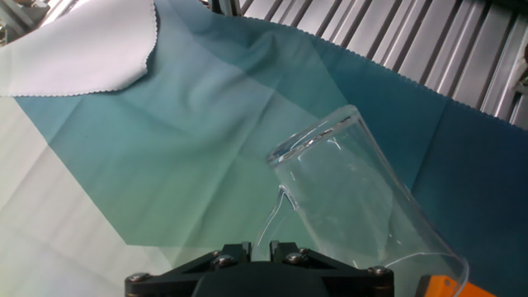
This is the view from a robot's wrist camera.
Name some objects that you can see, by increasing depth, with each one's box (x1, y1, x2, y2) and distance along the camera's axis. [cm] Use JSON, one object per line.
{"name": "clear glass mug", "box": [252, 106, 469, 297], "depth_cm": 43.5}
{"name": "teal cloth", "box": [17, 0, 528, 295], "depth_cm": 48.7}

